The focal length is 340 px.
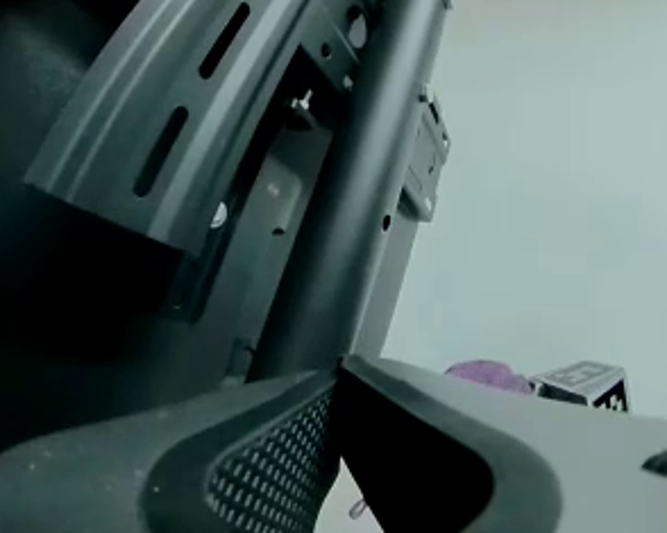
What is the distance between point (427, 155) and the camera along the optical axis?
1.223 feet

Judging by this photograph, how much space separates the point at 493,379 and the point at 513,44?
1.031m

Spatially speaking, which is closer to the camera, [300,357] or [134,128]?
[134,128]

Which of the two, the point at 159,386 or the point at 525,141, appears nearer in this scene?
the point at 159,386

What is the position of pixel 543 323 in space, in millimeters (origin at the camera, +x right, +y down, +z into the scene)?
(452, 137, 686)

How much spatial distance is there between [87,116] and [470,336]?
2.641 ft

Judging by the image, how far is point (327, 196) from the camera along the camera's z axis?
17.2 cm

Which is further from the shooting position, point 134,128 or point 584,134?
point 584,134

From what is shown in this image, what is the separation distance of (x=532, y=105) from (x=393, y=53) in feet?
2.681

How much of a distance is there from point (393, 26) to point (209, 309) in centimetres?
23.1

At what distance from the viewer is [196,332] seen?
22.7 cm

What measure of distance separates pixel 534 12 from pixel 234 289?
1197 mm

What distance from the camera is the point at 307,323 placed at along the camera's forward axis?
16.4 cm

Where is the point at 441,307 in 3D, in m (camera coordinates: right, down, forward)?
(0.256, 0.102, 0.807)

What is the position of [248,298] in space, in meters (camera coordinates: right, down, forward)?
(-0.065, 0.025, 0.261)

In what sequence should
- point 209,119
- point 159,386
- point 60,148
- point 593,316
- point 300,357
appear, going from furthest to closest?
point 593,316 → point 159,386 → point 300,357 → point 209,119 → point 60,148

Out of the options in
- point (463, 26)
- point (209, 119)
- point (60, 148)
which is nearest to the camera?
point (60, 148)

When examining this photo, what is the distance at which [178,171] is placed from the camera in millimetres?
125

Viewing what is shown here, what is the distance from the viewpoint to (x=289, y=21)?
0.484ft

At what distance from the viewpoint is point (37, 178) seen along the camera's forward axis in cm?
9.7

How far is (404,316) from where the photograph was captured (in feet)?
2.784

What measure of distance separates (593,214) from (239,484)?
86.0 cm

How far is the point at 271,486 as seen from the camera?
84 mm
